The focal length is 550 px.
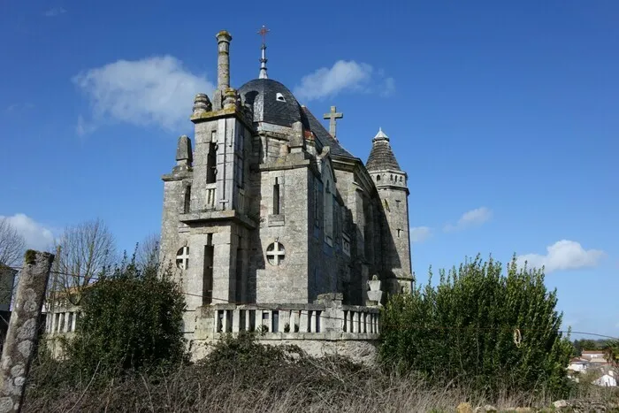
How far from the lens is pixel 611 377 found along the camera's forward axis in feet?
69.5

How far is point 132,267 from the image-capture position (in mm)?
13062

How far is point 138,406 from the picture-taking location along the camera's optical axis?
8797 mm

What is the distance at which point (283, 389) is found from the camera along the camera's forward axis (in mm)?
10242

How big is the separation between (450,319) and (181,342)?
267 inches

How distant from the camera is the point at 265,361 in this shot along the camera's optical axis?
11500mm

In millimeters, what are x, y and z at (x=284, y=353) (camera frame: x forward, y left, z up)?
(12078, 554, -3228)

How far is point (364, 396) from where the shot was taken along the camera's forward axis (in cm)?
1028

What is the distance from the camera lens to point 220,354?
39.1ft

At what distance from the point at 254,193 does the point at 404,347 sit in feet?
22.6

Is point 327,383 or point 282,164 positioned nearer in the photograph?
point 327,383

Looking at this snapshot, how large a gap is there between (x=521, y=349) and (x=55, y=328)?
1172 cm

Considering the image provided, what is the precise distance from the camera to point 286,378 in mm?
10438

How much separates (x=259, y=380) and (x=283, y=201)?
768cm

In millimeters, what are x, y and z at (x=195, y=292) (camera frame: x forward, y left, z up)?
(15703, 3248, -2452)

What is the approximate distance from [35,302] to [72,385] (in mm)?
5020

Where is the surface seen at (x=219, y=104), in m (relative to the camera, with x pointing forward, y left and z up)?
(17.33, 2.83, 3.21)

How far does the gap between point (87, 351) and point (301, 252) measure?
691cm

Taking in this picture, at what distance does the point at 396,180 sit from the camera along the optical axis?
98.6 ft

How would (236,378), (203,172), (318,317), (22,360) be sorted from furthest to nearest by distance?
1. (203,172)
2. (318,317)
3. (236,378)
4. (22,360)

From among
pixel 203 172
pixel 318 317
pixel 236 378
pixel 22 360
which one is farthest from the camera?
pixel 203 172

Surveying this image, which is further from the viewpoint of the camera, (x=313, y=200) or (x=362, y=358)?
(x=313, y=200)
